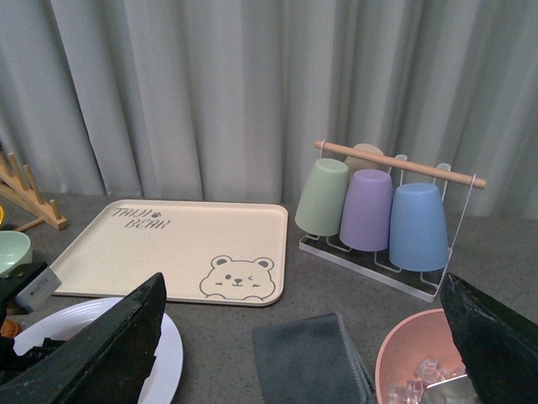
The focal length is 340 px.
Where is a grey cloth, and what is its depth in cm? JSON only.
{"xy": [307, 357], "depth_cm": 40.0}
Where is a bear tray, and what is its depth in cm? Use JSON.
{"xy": [181, 243], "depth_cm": 61.6}
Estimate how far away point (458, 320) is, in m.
0.092
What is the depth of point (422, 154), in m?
0.675
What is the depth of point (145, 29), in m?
0.561
